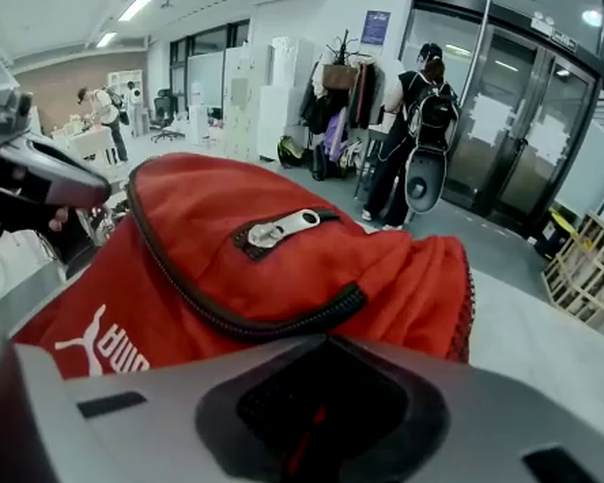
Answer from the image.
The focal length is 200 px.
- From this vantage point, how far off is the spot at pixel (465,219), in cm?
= 209.9
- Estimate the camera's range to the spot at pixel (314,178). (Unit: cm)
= 238.4
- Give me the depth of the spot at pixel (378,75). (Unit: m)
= 1.763
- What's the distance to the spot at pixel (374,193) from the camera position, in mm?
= 1611
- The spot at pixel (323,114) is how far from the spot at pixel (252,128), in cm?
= 122.0
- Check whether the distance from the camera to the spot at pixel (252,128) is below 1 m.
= No
